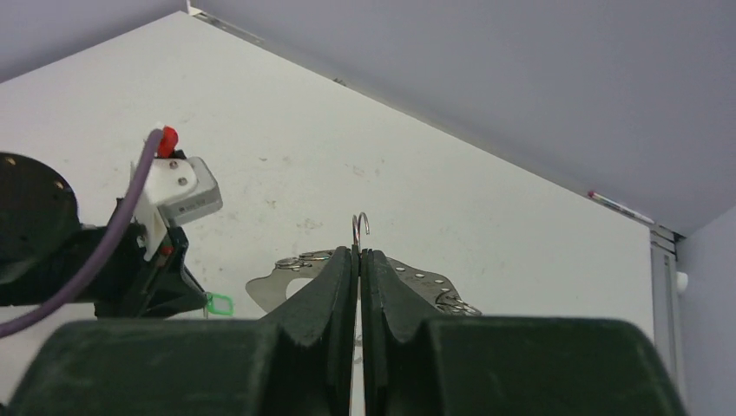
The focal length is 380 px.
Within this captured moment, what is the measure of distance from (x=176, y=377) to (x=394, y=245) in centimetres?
53.6

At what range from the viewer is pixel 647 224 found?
0.706m

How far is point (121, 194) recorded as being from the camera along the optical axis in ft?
1.735

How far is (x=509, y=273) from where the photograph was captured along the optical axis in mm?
566

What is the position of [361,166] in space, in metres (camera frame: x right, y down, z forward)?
(-0.007, -0.071, 0.656)

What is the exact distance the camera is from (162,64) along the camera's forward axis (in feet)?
2.415

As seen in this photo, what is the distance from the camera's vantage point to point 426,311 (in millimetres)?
80

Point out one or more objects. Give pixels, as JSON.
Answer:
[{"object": "thin wire hook", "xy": [355, 232]}, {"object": "keyring", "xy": [221, 304]}]

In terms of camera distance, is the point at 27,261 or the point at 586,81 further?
the point at 586,81

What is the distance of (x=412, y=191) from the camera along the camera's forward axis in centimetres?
64.1

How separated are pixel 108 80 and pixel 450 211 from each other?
2.155 feet

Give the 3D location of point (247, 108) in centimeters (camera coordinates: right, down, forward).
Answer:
(-21.8, -18.4, 69.8)

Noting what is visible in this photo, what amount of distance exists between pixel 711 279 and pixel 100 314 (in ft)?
2.701

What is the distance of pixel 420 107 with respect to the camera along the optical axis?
799 mm

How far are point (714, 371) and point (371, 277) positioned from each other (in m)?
0.659

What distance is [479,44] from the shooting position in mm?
661

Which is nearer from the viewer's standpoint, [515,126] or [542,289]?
[542,289]

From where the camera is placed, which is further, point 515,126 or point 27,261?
point 515,126
